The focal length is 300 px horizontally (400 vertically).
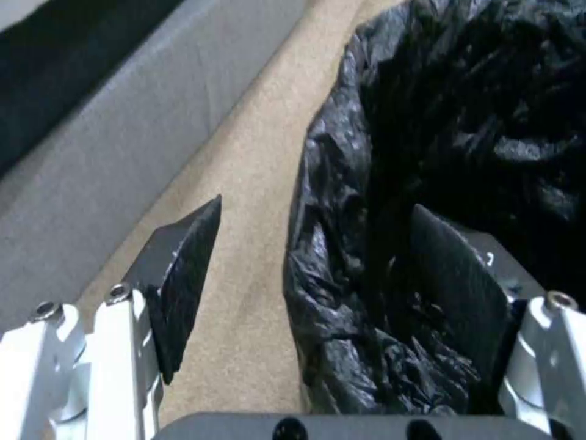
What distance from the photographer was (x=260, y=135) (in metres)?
0.576

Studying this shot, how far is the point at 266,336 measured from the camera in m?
0.395

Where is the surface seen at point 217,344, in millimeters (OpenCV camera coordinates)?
(-98, 123, 392)

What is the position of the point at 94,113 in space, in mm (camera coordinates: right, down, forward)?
(-240, -97, 360)

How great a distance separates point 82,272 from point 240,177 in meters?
0.270

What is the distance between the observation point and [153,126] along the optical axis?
43.7 cm

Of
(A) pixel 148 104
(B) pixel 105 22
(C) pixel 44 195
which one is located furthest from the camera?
(A) pixel 148 104

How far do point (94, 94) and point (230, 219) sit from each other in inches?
8.65

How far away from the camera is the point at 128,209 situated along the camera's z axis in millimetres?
479

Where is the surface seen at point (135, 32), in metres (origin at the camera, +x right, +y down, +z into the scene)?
(-0.182, -0.164, 0.345)

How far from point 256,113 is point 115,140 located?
27.4cm

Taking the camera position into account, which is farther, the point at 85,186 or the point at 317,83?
the point at 317,83

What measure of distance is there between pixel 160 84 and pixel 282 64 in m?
0.325

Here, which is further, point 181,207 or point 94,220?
point 181,207

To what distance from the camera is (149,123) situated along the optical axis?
1.405ft

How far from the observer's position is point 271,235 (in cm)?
47.0

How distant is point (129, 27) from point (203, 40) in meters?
0.132

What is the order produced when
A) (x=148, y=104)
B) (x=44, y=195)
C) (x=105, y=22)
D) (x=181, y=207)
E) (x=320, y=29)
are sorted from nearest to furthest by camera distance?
(x=105, y=22)
(x=44, y=195)
(x=148, y=104)
(x=181, y=207)
(x=320, y=29)

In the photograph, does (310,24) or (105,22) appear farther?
(310,24)

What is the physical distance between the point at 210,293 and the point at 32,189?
0.749 feet

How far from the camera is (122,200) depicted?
461 mm

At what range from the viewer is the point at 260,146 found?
56.2cm

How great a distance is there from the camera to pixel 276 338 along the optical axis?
395 millimetres
